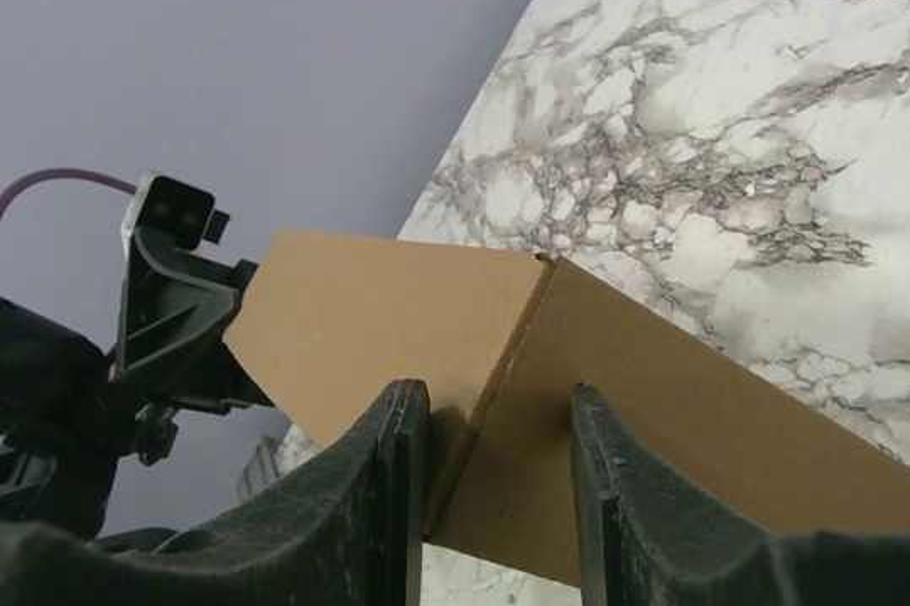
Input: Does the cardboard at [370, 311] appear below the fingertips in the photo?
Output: No.
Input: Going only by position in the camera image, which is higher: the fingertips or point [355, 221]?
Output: Point [355, 221].
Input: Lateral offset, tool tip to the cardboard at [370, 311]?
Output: Left by 39 mm.
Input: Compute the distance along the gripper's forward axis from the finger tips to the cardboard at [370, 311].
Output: ~48 mm.
